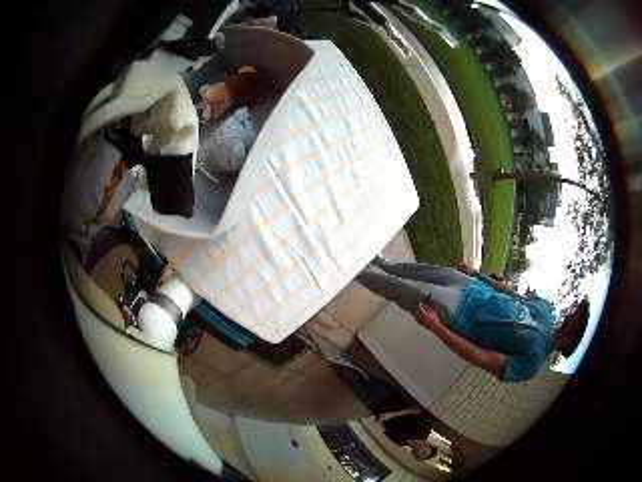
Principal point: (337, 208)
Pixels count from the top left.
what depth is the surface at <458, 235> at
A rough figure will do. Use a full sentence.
The distance between the lens and the surface at <458, 235> is 93 inches.
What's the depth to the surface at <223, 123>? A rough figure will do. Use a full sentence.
Measured from the camera, the surface at <223, 123> is 6 inches away.
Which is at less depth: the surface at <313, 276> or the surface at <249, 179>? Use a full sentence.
In the comparison between the surface at <313, 276> and the surface at <249, 179>, the closer to the camera is the surface at <249, 179>.
